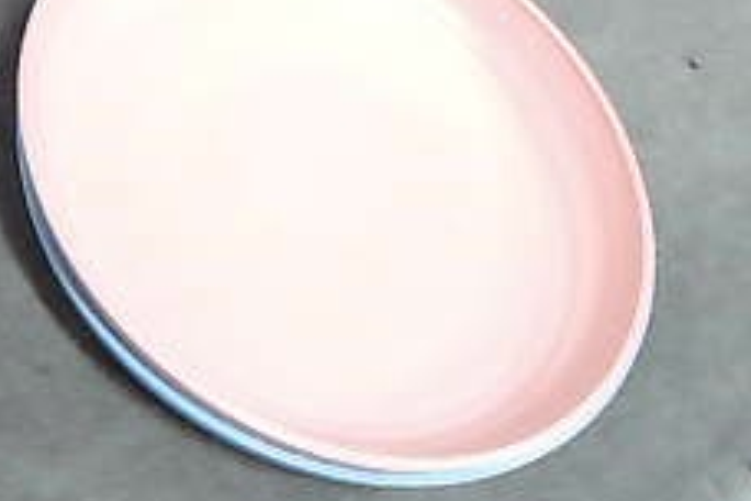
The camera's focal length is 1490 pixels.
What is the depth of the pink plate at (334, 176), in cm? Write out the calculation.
True span ~ 19.8 cm
Opposite edges: (31, 26), (641, 331)
Span in the image = sqrt((641 - 31)**2 + (331 - 26)**2) = 682 px
Distance from the camera = focal length * true span / span in the image = 1490 * 19.8 / 682 = 43.3 cm
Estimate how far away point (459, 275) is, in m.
0.46
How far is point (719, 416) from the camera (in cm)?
46.6
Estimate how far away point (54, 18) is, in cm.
43.2
